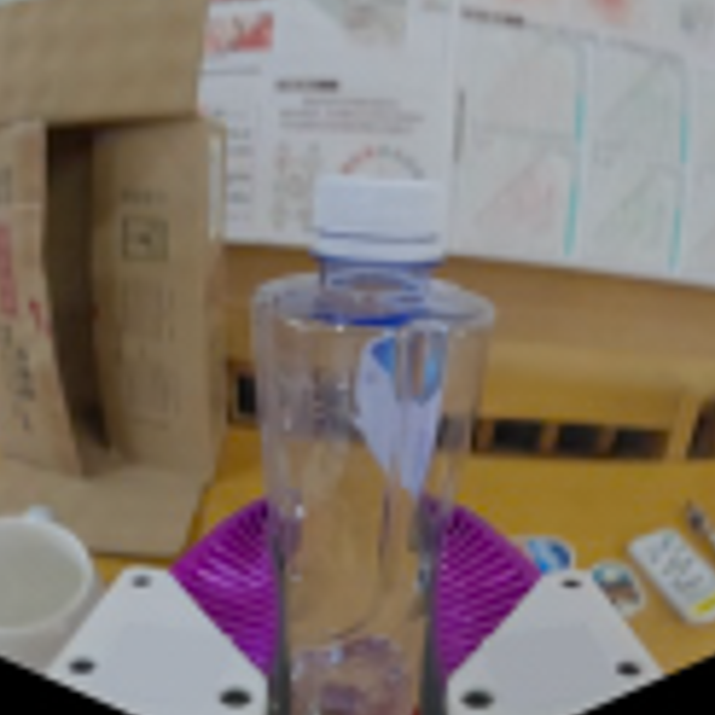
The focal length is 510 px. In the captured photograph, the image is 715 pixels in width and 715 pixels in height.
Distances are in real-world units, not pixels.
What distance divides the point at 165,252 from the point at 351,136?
21.0 centimetres

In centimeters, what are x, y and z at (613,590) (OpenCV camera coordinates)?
(18.9, 18.0, 31.6)

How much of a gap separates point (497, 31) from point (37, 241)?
17.23 inches

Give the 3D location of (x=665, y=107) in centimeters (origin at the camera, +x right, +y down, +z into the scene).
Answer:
(31.1, -24.0, 39.3)

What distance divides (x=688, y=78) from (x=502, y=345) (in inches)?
13.97

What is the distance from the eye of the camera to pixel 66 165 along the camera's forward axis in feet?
1.127

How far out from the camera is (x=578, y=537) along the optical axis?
0.380 meters

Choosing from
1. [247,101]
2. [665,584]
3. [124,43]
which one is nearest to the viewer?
[124,43]

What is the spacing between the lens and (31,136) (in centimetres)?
28.0

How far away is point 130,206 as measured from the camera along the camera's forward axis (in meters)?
0.346

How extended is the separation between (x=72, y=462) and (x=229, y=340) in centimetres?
21.7

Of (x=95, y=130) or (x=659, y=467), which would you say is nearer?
(x=95, y=130)

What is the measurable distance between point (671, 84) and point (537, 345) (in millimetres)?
315

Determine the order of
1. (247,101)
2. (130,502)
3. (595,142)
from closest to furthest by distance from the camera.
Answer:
(130,502), (595,142), (247,101)

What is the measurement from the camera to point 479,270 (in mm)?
493

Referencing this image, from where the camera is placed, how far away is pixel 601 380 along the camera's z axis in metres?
0.504

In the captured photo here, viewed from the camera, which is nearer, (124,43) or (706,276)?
(124,43)

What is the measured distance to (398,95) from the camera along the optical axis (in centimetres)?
42.7

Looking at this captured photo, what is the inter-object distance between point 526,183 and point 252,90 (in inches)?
11.08

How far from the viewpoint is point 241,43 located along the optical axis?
428mm

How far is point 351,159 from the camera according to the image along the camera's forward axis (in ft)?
1.486

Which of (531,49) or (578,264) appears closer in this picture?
(531,49)

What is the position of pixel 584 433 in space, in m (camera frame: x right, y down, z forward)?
(0.256, 0.091, 0.535)
